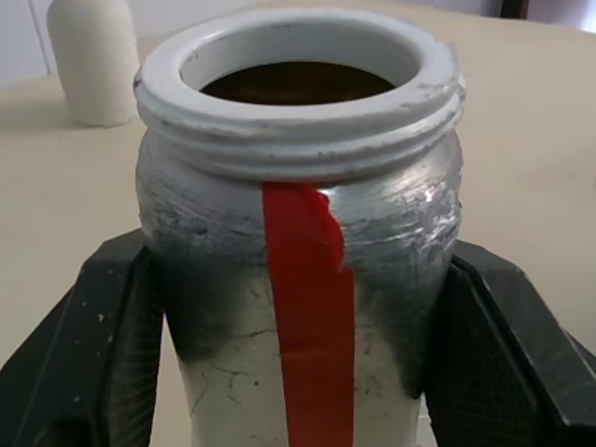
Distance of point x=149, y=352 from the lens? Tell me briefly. Along the camera's viewing axis, point x=149, y=352 is 3.2 inches out.
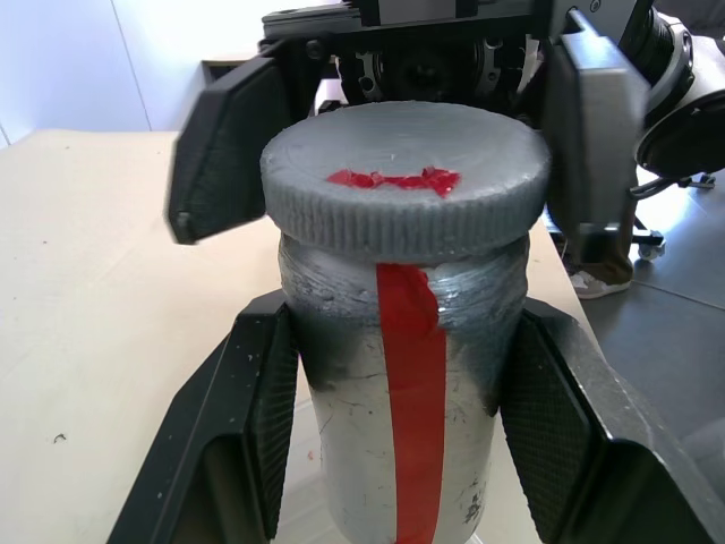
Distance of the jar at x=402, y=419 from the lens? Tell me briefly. Along the camera's viewing axis, the jar at x=402, y=419 is 3.0 inches out.
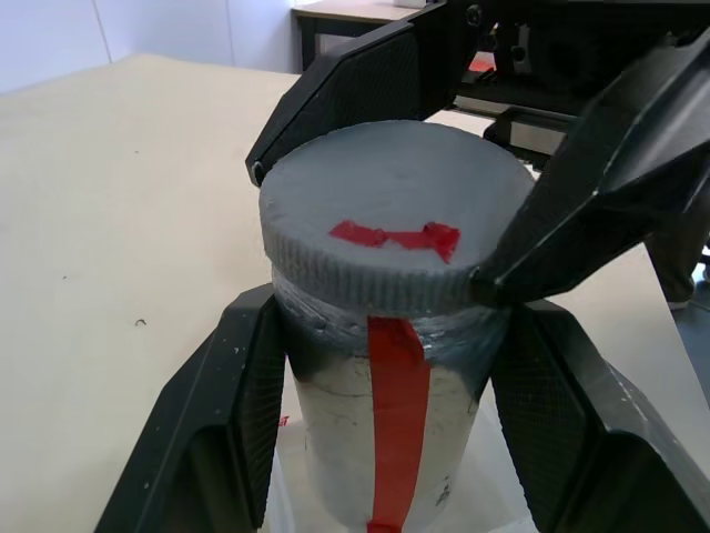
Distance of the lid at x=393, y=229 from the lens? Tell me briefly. Along the camera's viewing axis, the lid at x=393, y=229 is 2.6 inches out.
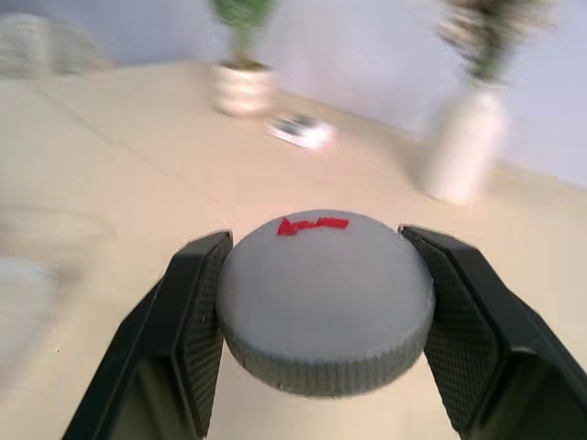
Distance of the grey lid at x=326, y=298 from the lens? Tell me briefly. Along the camera's viewing axis, the grey lid at x=326, y=298 is 2.8 inches out.
